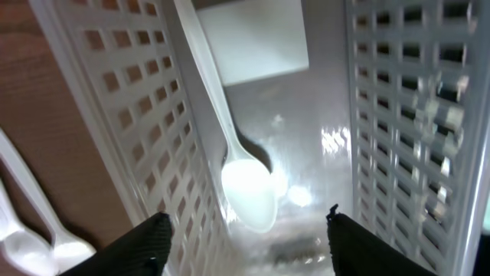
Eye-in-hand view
- forward gap from the fingertips along the approach axis to the spoon near (246,175): 3.3 inches
